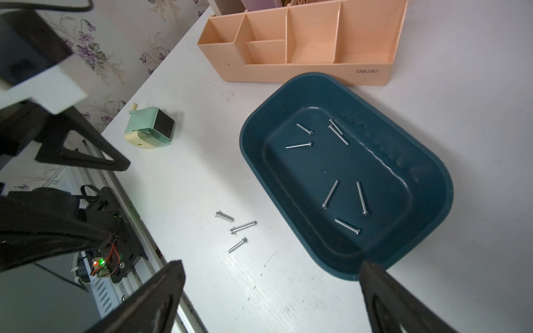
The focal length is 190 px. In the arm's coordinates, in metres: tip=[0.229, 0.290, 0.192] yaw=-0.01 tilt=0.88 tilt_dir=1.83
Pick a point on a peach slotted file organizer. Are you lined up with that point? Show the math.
Peach slotted file organizer: pixel (337, 37)
Spot straight below the gripper: (309, 255)
Offset right in the image ≈ 0.072 m
Offset up in the image ≈ 0.285 m
Image right, in the arm's axes = (cos(yaw), sin(yaw)) = (cos(-0.01), sin(-0.01)) = (1.000, -0.010)
Image up, in the arm's axes = (-sin(yaw), cos(yaw)) = (0.010, 1.000)
Move = offset right × image right + offset up × image up = 0.072 × (1.000, -0.010) + 0.285 × (0.010, 1.000) = (0.075, 0.284) m
Target = tip + move = (0.229, 0.290) + (0.075, 0.284) = (0.304, 0.574) m
Length of the move = √(0.075² + 0.284²) = 0.294 m
Lined up (within 0.02 m)? 0.294 ≥ 0.02, so no
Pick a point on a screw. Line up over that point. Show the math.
Screw: pixel (324, 205)
Spot straight below the gripper: (309, 255)
Offset right in the image ≈ 0.027 m
Offset up in the image ≈ 0.062 m
Image right, in the arm's axes = (cos(yaw), sin(yaw)) = (cos(-0.01), sin(-0.01)) = (1.000, -0.010)
Image up, in the arm's axes = (-sin(yaw), cos(yaw)) = (0.010, 1.000)
Move = offset right × image right + offset up × image up = 0.027 × (1.000, -0.010) + 0.062 × (0.010, 1.000) = (0.028, 0.062) m
Target = tip + move = (0.229, 0.290) + (0.028, 0.062) = (0.257, 0.352) m
Length of the move = √(0.028² + 0.062²) = 0.068 m
Lined up to begin with (within 0.02 m)? 0.068 ≥ 0.02, so no
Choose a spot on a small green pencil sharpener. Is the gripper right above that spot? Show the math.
Small green pencil sharpener: pixel (150, 126)
Spot straight below the gripper: (309, 255)
Offset right in the image ≈ -0.289 m
Offset up in the image ≈ 0.216 m
Image right, in the arm's axes = (cos(yaw), sin(yaw)) = (cos(-0.01), sin(-0.01)) = (1.000, -0.010)
Image up, in the arm's axes = (-sin(yaw), cos(yaw)) = (0.010, 1.000)
Move = offset right × image right + offset up × image up = -0.289 × (1.000, -0.010) + 0.216 × (0.010, 1.000) = (-0.287, 0.219) m
Target = tip + move = (0.229, 0.290) + (-0.287, 0.219) = (-0.058, 0.509) m
Length of the move = √((-0.287)² + 0.219²) = 0.361 m
Lined up (within 0.02 m)? 0.361 ≥ 0.02, so no
